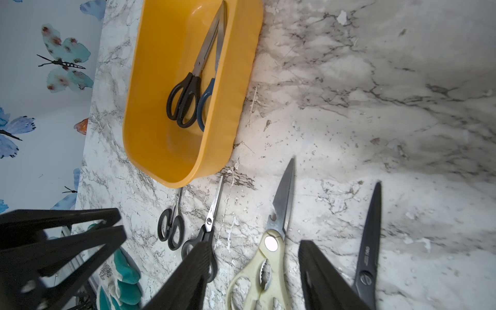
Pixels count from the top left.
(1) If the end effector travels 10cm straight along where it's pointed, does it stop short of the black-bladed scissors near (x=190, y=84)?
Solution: Yes.
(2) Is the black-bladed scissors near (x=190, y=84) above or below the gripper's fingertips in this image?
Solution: In the image, the black-bladed scissors near (x=190, y=84) is above the gripper's fingertips.
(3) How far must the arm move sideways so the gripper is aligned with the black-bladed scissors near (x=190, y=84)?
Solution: About 8.5cm to the left.
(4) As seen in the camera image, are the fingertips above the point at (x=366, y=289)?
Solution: Yes.
